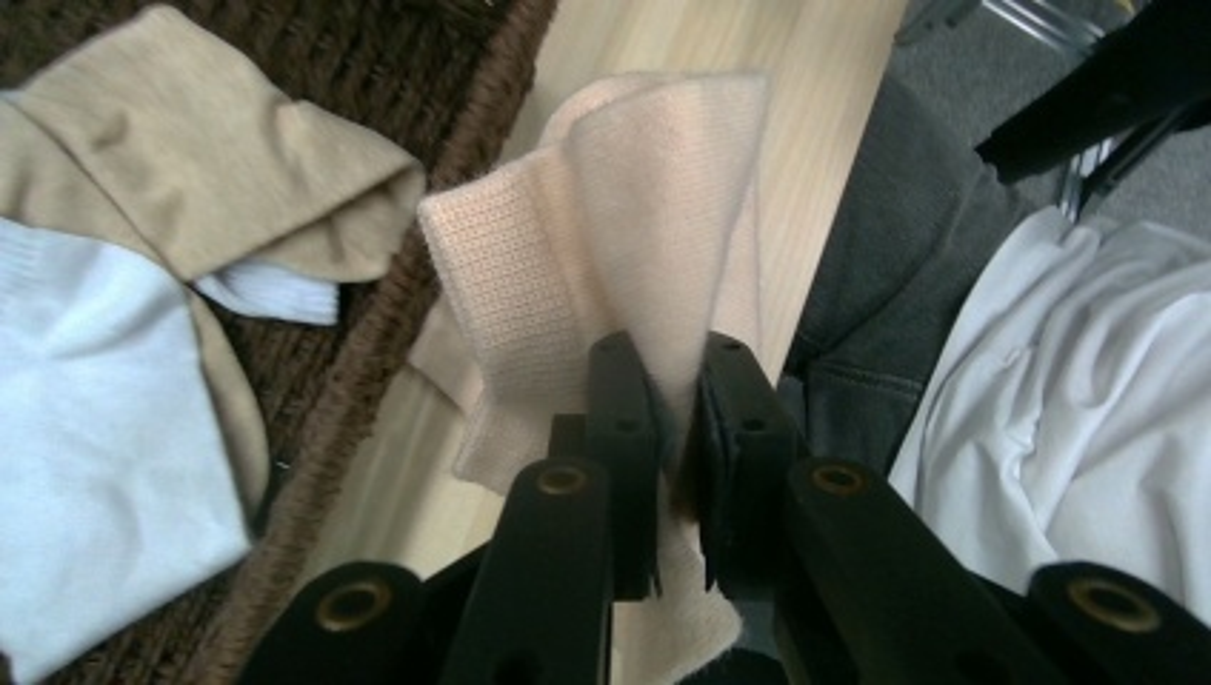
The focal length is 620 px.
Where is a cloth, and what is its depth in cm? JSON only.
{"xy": [118, 498], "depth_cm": 19.8}
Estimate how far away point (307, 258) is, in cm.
21.8
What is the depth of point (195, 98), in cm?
20.3
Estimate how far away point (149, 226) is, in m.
0.205
